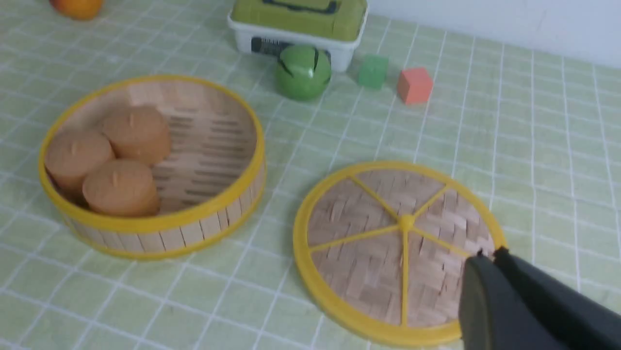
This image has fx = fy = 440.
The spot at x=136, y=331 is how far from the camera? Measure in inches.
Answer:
15.7in
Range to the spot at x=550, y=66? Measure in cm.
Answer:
70.1cm
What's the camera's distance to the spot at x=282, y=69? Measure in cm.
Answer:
57.7cm
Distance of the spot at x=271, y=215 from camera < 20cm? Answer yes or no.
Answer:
no
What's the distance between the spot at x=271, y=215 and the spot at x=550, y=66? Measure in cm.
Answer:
51.9cm
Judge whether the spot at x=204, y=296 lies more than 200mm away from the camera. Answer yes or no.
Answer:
yes
